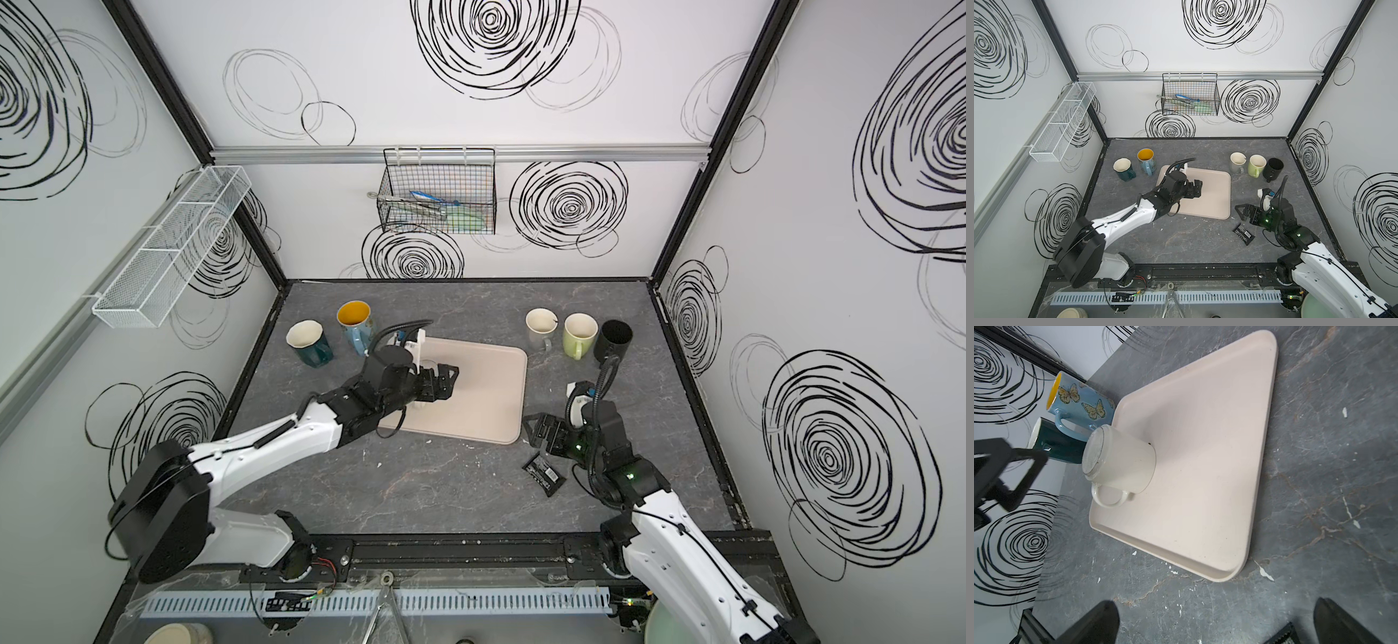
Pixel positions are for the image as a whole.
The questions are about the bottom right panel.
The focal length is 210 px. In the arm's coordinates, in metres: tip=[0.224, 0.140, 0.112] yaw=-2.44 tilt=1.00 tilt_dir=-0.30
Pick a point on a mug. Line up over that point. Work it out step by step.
Mug: at (1118, 462)
Going straight down, the gripper lands at: (1293, 588)
Gap right in the image ≈ -0.204 m
Gap up in the image ≈ 0.150 m
Image right, in the arm's axes = (cos(yaw), sin(yaw)) = (cos(-2.44), sin(-2.44)) = (-0.764, -0.645)
Image up, in the arm's axes = (-sin(yaw), cos(yaw)) = (0.645, -0.764)
Move = gap right × image right + gap up × image up = -0.204 × (-0.764, -0.645) + 0.150 × (0.645, -0.764) = (0.253, 0.017) m
Target = tip + move = (0.224, 0.140) + (0.253, 0.017) = (0.477, 0.157) m
Distance to move = √(0.253² + 0.017²) = 0.254 m
Lined up to begin with (within 0.02 m)? 0.254 ≥ 0.02, so no
